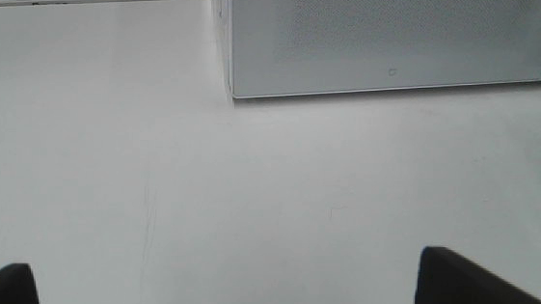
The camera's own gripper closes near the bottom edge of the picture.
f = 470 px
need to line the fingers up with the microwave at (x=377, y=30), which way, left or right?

right

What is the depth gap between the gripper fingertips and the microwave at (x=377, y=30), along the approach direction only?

about 37.7 centimetres

